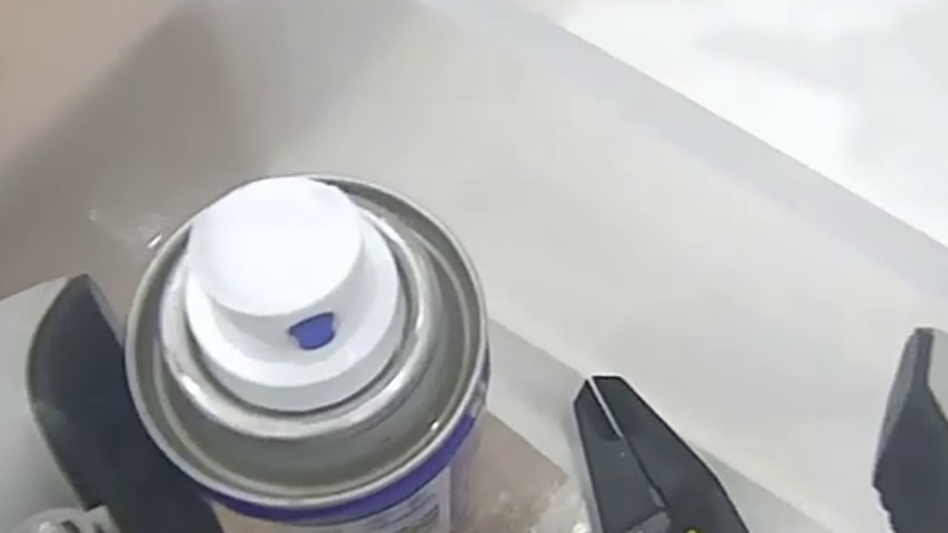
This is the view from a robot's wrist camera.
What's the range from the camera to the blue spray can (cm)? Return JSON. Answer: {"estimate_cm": 9.4}
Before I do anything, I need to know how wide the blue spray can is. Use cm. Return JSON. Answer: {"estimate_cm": 4.8}
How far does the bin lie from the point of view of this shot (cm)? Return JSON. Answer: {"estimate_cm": 12.4}
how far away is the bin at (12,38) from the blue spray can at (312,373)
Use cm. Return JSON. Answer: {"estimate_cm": 7.9}
